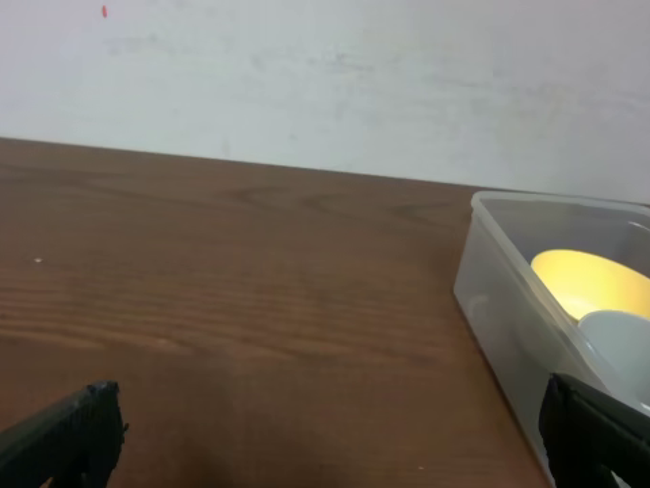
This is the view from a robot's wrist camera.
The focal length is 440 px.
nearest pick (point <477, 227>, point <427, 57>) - Point <477, 227>.
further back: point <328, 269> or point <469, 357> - Point <328, 269>.
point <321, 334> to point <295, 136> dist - 12.6 in.
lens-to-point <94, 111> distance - 21.8 in.
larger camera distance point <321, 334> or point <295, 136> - Point <295, 136>.
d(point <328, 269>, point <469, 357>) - 5.9 in.
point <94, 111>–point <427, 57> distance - 16.7 in.
